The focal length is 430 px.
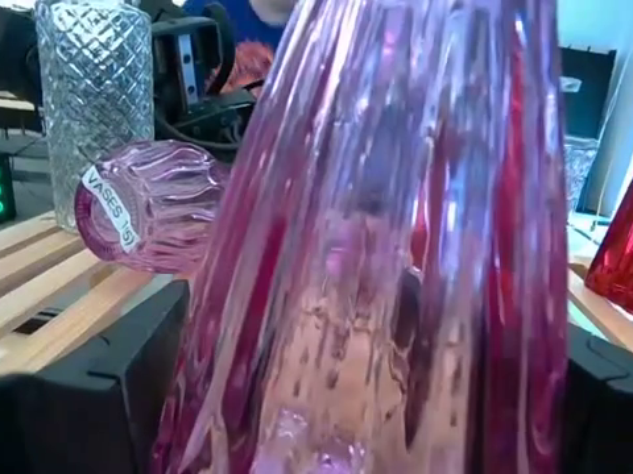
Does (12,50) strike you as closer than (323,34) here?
No

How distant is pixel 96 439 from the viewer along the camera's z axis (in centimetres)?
6.5

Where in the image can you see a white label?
(110, 208)

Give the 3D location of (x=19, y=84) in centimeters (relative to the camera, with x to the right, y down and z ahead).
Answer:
(-20.2, -10.4, 28.0)

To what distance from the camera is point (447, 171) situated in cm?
6.8

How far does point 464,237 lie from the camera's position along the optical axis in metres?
0.067

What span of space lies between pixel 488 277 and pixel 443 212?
12 millimetres

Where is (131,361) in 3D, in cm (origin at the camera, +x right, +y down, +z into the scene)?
(-3.1, 2.1, 7.1)

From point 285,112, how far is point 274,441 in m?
0.054

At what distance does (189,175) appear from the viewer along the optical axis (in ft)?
0.664

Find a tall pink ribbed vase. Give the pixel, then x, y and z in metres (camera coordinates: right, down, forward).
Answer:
(405, 250), at (0.014, 0.002, 0.067)

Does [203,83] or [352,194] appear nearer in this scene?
[352,194]

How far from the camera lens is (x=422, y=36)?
0.073m

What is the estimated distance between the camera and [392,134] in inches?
2.78

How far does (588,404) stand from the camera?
7.0 cm

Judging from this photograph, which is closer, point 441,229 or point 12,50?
point 441,229

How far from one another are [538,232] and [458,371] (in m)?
0.025

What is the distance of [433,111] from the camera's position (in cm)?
7.0
